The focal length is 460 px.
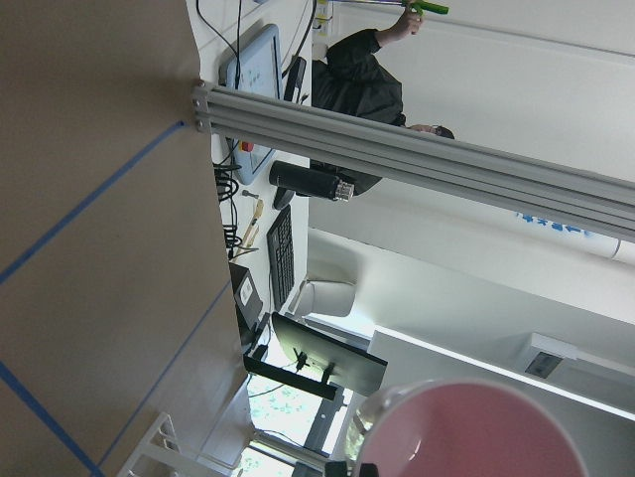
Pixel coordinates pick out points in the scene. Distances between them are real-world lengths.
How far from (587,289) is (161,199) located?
2.363 metres

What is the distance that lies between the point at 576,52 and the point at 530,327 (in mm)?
1400

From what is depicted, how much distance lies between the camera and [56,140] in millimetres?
433

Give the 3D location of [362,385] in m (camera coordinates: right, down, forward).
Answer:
(0.131, 0.421, 1.352)

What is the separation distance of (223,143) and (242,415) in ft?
2.582

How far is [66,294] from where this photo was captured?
0.505 meters

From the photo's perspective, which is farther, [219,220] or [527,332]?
[527,332]

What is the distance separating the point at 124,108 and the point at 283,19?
66.9 cm

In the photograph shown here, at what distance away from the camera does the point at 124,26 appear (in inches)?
18.53

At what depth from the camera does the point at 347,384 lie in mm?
1417

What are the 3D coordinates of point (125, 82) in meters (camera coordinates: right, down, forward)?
(-0.207, -0.170, 0.495)

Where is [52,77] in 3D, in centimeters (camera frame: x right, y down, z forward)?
(-23.6, -14.6, 40.9)

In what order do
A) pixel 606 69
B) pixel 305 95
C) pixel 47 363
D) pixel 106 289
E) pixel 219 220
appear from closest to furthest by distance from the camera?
pixel 47 363, pixel 106 289, pixel 219 220, pixel 305 95, pixel 606 69

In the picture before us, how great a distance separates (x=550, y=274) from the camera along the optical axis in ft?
7.880

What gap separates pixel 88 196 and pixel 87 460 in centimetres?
38.7

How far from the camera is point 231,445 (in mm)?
1307

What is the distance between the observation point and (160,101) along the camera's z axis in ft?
1.835

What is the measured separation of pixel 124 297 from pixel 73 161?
0.214 metres

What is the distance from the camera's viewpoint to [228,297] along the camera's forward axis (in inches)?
37.42

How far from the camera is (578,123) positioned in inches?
93.73

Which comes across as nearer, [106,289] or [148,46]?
[148,46]

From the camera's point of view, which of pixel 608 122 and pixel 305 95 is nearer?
pixel 305 95

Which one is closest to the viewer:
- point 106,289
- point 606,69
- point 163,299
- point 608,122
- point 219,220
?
point 106,289
